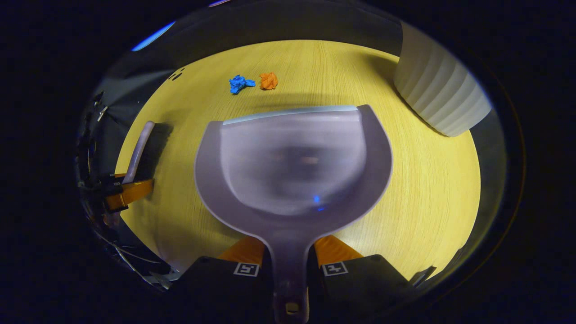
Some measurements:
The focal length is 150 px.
Guess how far the spot at pixel [398, 163] is from the lens.
14.0 cm
Guess how far the spot at pixel [339, 152] is from the lens.
14.8 cm
Guess how far the spot at pixel [213, 112] is from the lens.
20.0 cm
Guess how far the spot at pixel [335, 253] is from the lens.
8.2 cm
Guess how far the spot at pixel [267, 196] is from the lens.
14.9 cm
Guess how far the spot at pixel [382, 103] is from the lens.
16.7 cm
Tell me if the spot at pixel [351, 233] is beyond 7 cm from the camera. (yes/no)
Yes
